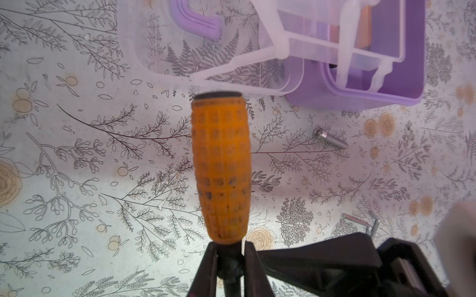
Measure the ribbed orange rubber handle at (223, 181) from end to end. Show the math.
True size ≈ 6.3 cm
Opposite edges: (216, 92), (229, 243)
Size in the image = √((229 − 216)² + (243 − 92)²) = 152 px
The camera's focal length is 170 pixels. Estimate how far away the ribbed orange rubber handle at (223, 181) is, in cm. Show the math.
Depth = focal length × true size / size in the image = 170 × 6.3 / 152 = 7.0 cm
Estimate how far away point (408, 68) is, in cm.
21.0
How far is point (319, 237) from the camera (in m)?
0.24
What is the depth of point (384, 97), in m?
0.18
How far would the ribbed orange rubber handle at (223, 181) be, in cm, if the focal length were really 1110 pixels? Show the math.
Depth = focal length × true size / size in the image = 1110 × 6.3 / 152 = 46.0 cm
